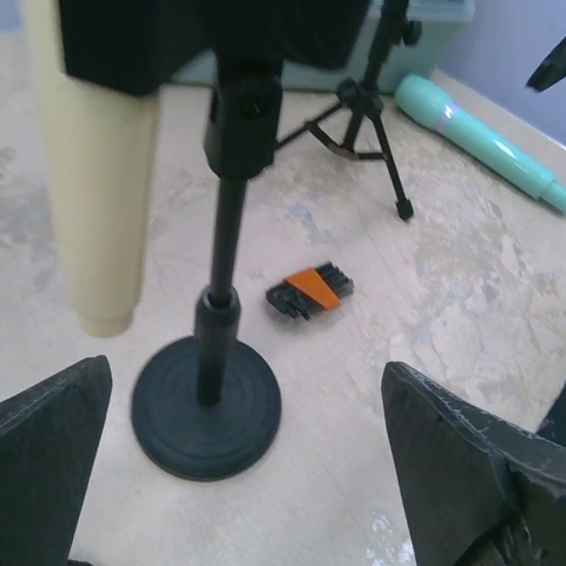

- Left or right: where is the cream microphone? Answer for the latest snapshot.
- Left.
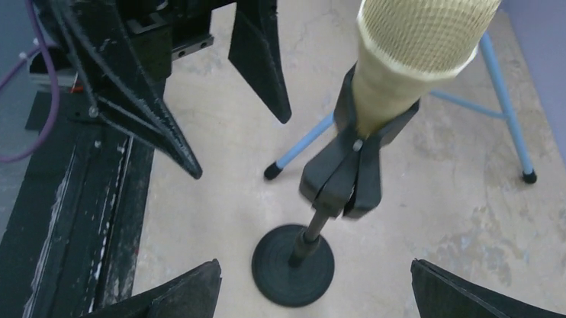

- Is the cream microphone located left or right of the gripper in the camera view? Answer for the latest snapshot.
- Right.
